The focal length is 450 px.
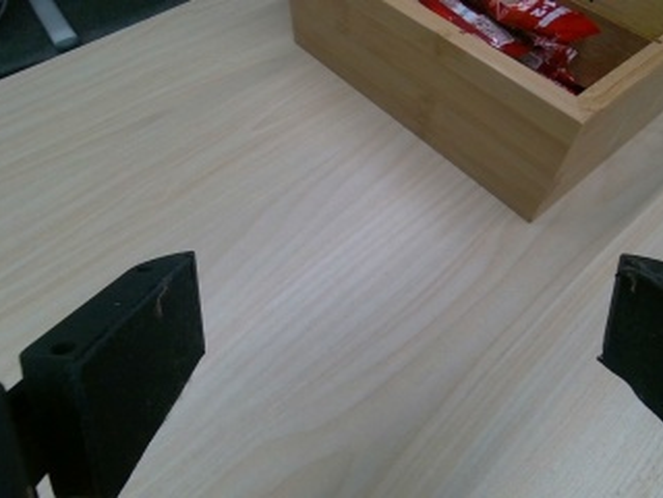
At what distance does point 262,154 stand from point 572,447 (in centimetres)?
23.1

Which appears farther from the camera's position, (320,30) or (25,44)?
(25,44)

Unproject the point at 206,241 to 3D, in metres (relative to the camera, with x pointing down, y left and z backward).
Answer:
(-0.004, 0.069, -0.254)

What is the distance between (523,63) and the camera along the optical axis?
0.226 meters

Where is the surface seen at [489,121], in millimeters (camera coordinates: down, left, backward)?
(-67, -84, -230)

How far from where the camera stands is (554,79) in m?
0.241

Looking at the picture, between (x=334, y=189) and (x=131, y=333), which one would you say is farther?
(x=334, y=189)

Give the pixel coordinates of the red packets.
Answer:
(519,25)

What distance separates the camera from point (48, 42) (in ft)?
4.870

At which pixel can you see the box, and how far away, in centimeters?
(463, 115), 24.5 centimeters

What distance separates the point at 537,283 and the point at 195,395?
177mm

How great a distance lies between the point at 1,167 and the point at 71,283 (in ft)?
0.368

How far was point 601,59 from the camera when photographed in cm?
24.1

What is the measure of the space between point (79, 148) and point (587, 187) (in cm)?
32.2

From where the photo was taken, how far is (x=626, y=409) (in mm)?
191

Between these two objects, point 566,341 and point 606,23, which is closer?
point 566,341

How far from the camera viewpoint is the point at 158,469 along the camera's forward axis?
191 mm

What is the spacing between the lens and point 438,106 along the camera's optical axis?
0.257 metres

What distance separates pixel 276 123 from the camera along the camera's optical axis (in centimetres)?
30.4
